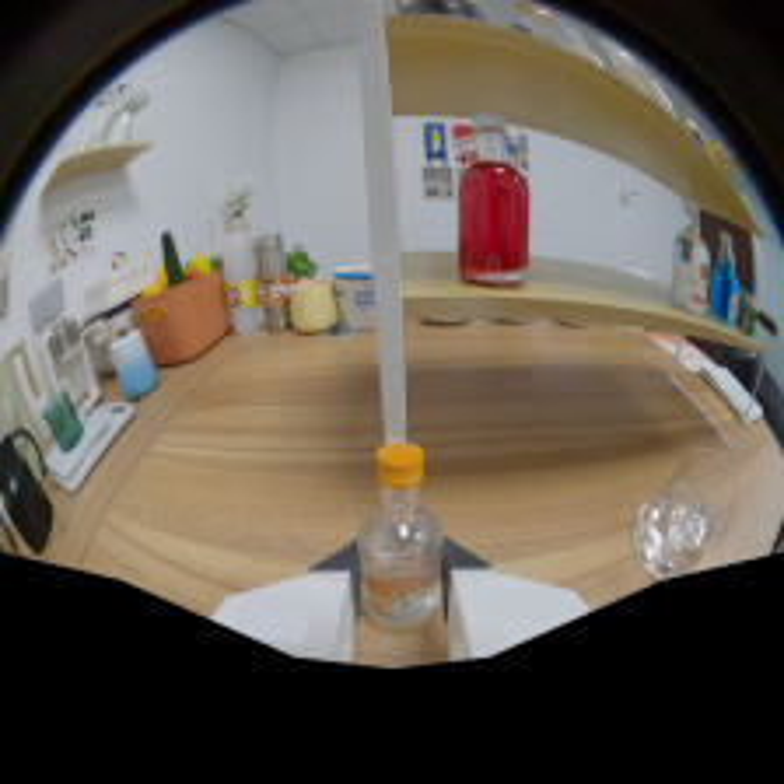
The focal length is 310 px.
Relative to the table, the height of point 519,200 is 8 inches.
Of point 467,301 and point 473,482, point 473,482 is lower.
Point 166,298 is 5 inches above the table.
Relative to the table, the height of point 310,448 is 0 inches.
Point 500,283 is 6 inches above the table.
